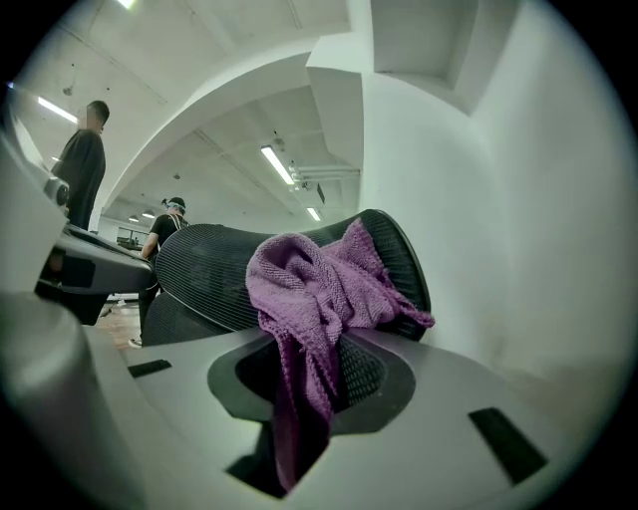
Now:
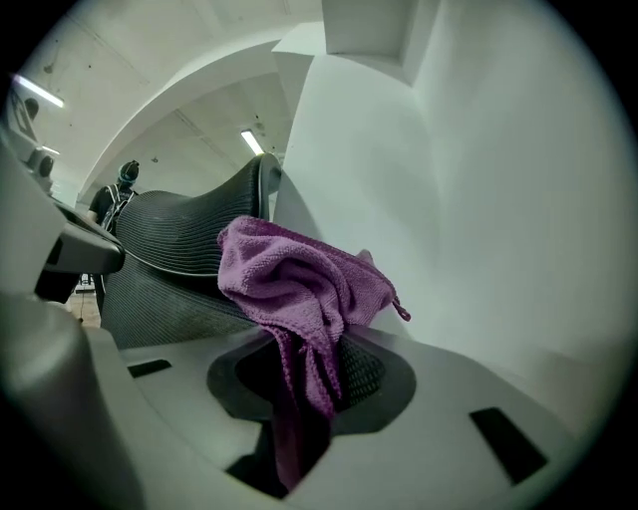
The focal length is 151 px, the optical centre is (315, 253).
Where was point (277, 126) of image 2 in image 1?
[296, 140]
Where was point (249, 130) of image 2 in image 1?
[269, 146]
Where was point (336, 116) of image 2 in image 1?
[414, 147]
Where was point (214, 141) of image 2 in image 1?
[235, 158]
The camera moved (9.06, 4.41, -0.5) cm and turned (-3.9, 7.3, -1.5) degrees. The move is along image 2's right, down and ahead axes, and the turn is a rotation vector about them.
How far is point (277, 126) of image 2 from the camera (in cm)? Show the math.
In image 1: (296, 140)
Lens distortion: too large to triangulate
Estimated depth ≈ 213.4 cm
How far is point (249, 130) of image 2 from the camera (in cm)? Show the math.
In image 1: (269, 146)
Lens distortion: too large to triangulate
Estimated depth ≈ 191.7 cm
